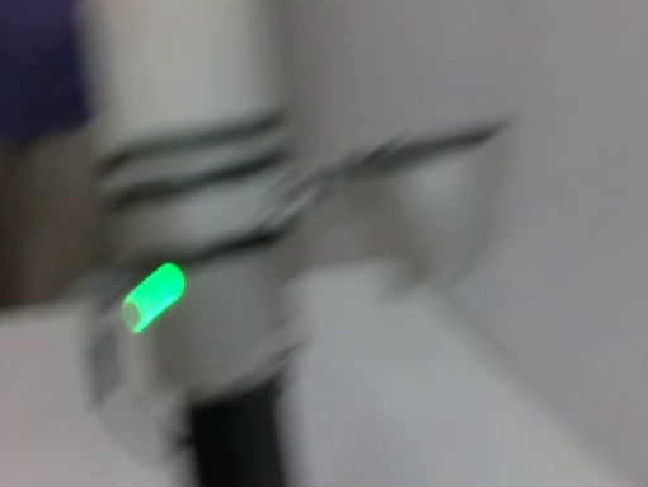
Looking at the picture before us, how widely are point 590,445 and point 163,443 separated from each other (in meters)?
0.313

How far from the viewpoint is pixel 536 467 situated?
1.784 feet

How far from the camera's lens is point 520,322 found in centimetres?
64.7

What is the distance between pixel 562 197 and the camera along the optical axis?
23.21 inches

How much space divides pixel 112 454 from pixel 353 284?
0.309m

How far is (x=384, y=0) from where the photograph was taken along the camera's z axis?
31.44 inches

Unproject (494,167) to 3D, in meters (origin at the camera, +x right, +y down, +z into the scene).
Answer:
(0.148, -0.066, 0.662)

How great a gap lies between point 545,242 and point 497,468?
0.605 ft

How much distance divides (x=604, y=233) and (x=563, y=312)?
78mm

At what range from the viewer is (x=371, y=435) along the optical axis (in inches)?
22.19

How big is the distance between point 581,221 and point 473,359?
0.160 metres

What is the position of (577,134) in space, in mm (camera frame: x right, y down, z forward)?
(189, -81, 568)

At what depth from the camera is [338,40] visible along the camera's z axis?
897 millimetres

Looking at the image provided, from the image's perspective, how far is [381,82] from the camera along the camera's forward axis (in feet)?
2.687

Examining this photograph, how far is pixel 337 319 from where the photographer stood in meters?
0.705

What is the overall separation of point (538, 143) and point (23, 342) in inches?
17.63

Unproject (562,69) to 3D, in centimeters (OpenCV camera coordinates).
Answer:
(17.9, -13.1, 57.5)

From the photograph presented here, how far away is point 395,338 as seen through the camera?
682mm
